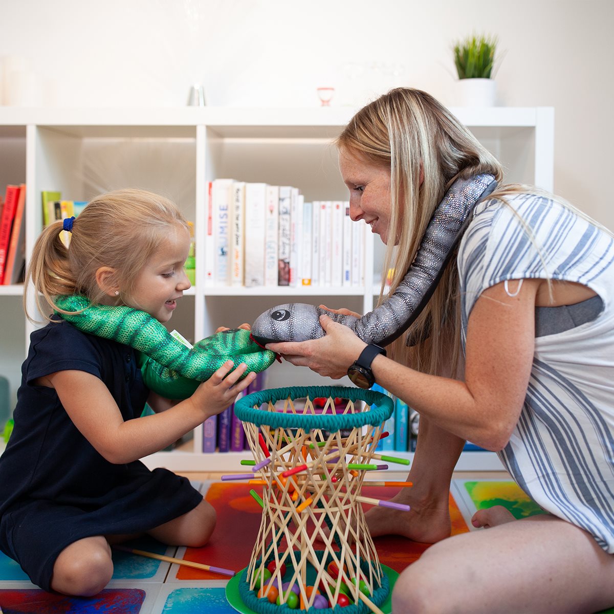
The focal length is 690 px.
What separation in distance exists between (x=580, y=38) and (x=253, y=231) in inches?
45.5

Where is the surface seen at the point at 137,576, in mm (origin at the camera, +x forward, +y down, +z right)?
(1204, 468, -295)

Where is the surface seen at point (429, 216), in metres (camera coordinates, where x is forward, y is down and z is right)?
(1.13, -0.15, 0.20)

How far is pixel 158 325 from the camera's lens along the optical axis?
120 cm

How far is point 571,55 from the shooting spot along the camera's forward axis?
207cm

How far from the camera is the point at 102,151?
6.94 feet

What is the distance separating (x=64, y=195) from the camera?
2025mm

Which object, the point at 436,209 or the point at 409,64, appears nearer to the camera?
the point at 436,209

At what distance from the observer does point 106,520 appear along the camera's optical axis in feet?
3.94

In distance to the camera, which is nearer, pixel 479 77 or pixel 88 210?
pixel 88 210

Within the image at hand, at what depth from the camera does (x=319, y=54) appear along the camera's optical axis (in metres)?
2.08

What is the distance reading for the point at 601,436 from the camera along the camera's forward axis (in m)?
0.99

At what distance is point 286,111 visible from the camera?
181 cm

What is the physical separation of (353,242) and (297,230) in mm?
157

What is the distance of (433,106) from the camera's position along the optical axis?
44.9 inches

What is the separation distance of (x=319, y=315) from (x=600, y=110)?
1.40 m

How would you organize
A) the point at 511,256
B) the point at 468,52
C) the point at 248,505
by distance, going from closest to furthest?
the point at 511,256
the point at 248,505
the point at 468,52

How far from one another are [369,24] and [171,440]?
1.47 meters

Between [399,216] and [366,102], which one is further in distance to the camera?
[366,102]

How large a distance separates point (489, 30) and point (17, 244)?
150 cm

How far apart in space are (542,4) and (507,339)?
60.3 inches

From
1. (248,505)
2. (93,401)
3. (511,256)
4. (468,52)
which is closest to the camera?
(511,256)

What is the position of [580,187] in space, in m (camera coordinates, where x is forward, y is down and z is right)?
(2.09, -0.36, 0.83)
